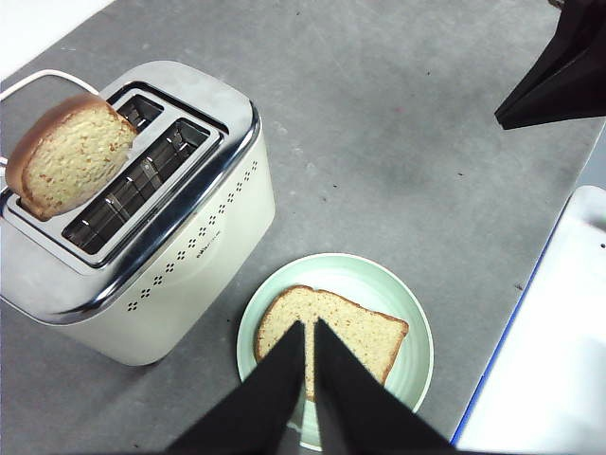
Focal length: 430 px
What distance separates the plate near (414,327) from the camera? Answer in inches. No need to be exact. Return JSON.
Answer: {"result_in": 19}
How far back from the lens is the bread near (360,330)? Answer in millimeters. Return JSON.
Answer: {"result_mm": 460}
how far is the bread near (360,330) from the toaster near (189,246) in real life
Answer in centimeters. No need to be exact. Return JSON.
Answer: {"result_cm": 21}
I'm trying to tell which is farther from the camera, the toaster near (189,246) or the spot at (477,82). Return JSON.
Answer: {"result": "spot at (477,82)"}
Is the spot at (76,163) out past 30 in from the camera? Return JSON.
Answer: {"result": false}
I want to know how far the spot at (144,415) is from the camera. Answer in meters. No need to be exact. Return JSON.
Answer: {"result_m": 0.44}
